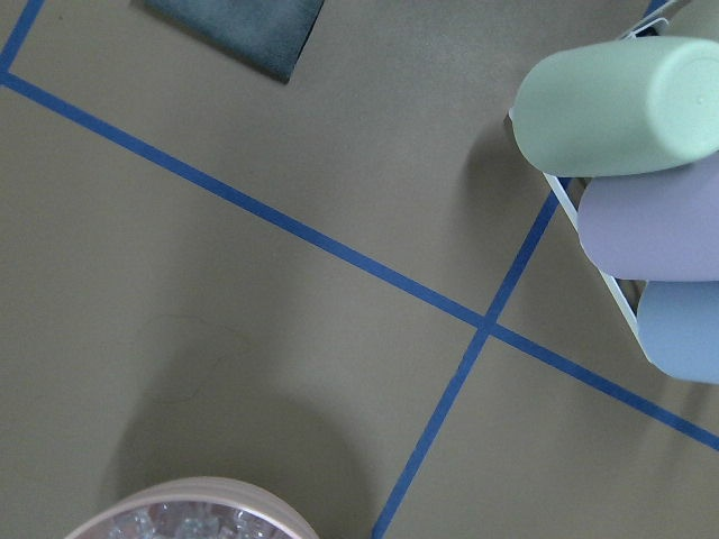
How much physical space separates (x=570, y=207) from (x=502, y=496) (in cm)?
22.8

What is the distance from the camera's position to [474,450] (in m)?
0.399

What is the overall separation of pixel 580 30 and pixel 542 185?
11.9cm

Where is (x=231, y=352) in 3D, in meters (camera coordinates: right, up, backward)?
(-0.096, -0.063, -0.386)

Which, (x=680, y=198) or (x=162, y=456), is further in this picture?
(x=162, y=456)

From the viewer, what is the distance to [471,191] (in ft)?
1.278

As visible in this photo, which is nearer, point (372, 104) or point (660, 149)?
point (660, 149)

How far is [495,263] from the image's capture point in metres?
0.393

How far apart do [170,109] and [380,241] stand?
0.592ft

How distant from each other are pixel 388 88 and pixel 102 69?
206 millimetres

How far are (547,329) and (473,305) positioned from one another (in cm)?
6.0

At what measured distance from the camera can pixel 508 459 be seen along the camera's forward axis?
40.0 centimetres

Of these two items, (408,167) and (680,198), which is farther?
(408,167)

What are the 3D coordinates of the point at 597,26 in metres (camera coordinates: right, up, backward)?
(0.177, 0.181, -0.388)

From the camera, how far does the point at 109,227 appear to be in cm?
37.8

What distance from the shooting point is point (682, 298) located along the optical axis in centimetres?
30.9

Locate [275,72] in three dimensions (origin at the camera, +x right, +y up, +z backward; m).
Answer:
(-0.061, 0.141, -0.375)

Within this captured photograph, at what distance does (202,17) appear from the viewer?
36.6cm

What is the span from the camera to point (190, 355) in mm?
385

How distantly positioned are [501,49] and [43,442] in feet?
1.467

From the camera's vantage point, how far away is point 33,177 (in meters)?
0.374
